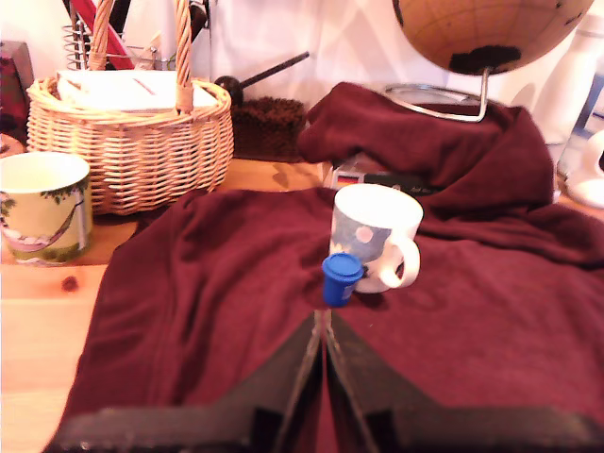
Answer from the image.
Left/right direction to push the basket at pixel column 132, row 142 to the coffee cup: right.
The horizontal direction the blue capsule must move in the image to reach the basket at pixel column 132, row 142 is left.
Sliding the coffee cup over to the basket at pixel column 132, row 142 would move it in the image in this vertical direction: up.
